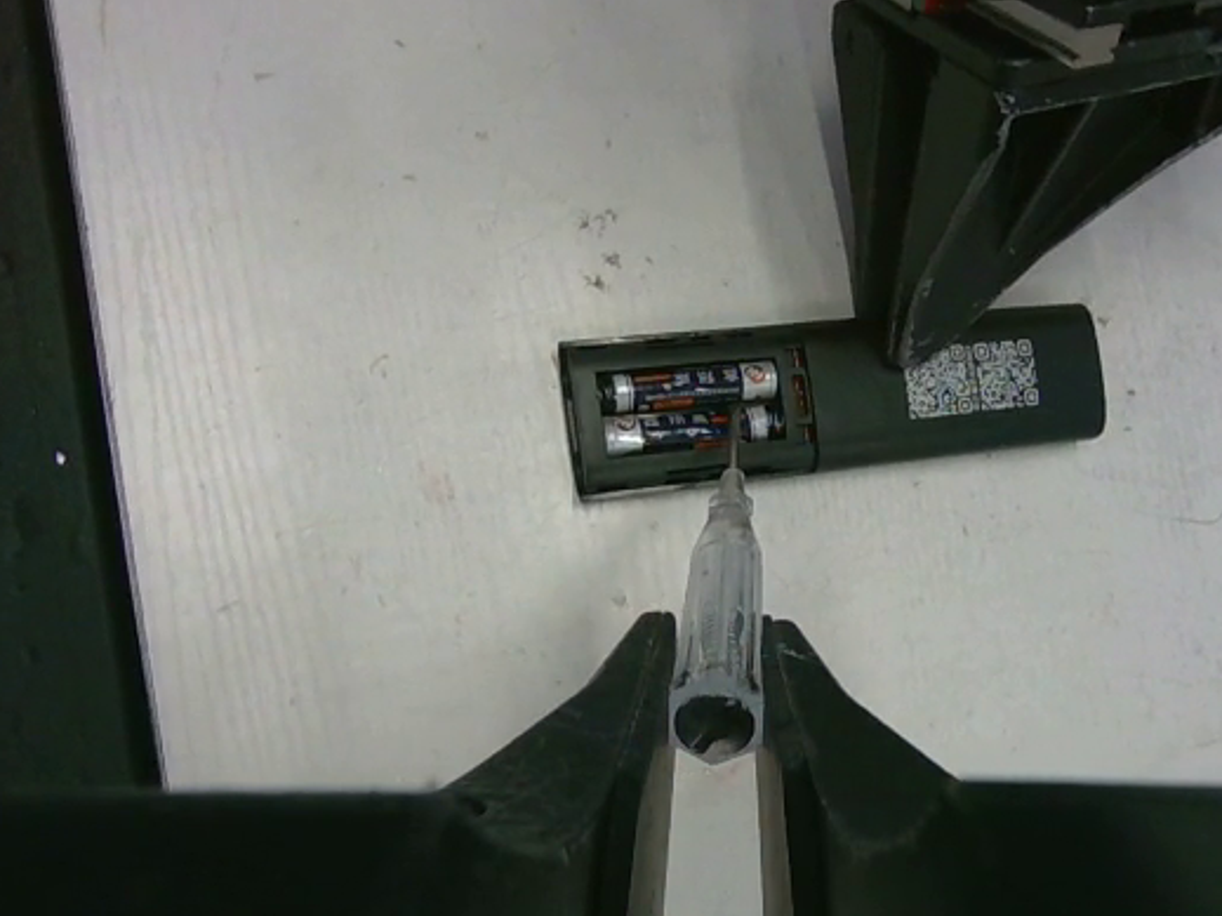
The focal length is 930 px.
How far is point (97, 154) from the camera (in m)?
0.209
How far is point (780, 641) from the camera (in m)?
0.130
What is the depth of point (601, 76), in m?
0.244
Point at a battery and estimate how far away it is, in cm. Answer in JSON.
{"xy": [686, 387], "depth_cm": 23.4}
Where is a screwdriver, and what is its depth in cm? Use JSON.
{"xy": [719, 679], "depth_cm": 12.0}
